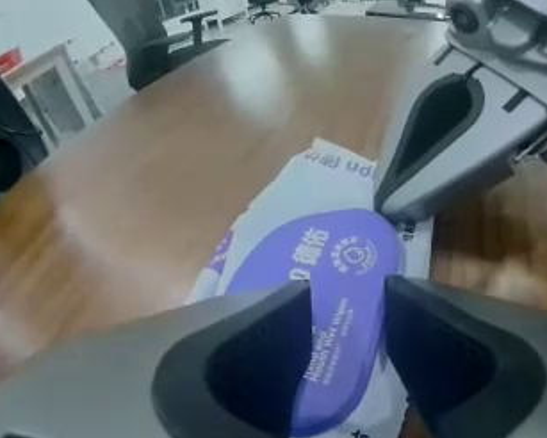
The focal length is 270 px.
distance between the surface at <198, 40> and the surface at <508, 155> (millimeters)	1717
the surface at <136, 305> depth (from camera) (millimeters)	172
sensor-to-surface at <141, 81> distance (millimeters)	1158
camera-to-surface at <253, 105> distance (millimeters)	292
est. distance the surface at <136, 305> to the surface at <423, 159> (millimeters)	190
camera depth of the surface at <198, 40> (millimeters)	1364
